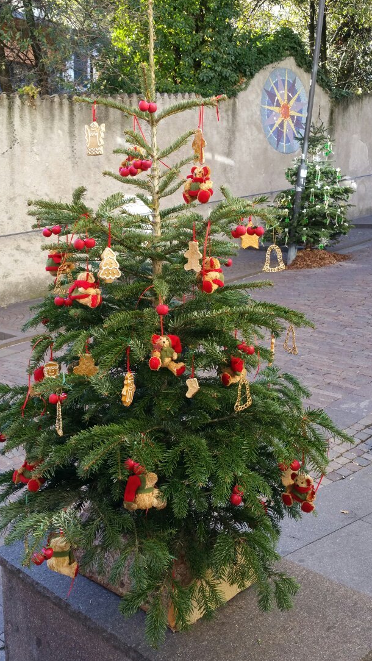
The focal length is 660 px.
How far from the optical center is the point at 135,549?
2275 millimetres

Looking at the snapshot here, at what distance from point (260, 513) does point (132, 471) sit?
0.54 metres

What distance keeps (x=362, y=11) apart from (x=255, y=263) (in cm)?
864

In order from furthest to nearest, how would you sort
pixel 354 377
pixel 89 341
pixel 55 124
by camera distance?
pixel 55 124, pixel 354 377, pixel 89 341

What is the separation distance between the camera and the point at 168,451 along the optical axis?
2.34m

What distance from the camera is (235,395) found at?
2501 millimetres

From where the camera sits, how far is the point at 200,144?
262 cm

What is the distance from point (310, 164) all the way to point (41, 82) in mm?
5755

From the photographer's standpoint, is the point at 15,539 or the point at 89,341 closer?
the point at 15,539

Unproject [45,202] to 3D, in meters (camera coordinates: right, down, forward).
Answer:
(-0.54, -0.49, 2.55)

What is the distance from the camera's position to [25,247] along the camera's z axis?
1181 cm

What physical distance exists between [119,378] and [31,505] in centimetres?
56

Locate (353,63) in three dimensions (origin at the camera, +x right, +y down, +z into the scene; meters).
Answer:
(5.24, -8.35, 20.63)

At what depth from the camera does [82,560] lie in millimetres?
2394

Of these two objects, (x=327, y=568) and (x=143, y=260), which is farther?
(x=327, y=568)

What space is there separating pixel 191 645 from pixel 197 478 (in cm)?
65

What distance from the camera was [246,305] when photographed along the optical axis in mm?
2491

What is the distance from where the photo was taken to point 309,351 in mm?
8350

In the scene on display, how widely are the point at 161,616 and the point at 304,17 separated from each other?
67.0 feet

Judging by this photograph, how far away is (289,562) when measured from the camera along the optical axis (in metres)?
2.96

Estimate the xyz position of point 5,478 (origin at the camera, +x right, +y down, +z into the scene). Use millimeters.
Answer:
(-758, 619, 2781)

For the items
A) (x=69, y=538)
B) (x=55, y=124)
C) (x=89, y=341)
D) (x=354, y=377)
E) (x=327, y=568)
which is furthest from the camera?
(x=55, y=124)

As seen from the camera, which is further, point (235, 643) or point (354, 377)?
point (354, 377)
